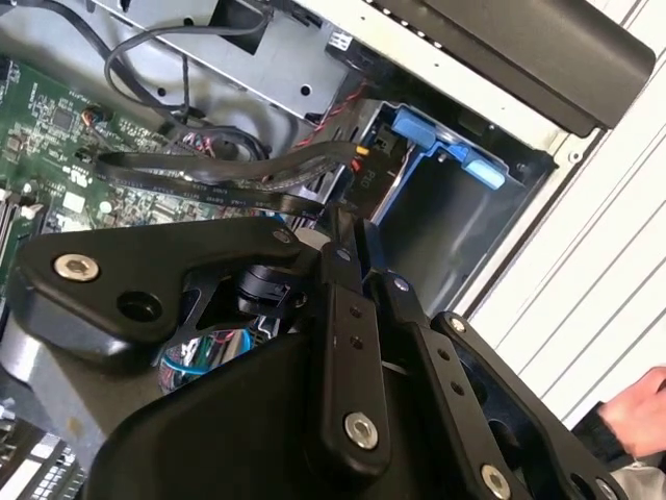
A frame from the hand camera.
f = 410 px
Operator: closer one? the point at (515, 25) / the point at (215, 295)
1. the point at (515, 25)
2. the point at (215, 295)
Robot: 2.
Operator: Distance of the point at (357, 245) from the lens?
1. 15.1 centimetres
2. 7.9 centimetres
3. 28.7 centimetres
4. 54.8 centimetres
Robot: 1.
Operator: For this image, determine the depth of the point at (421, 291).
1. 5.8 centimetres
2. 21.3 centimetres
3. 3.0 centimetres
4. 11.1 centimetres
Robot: 2.
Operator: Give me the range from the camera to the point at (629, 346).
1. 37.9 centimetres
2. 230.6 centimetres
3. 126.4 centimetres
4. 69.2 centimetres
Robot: 1.
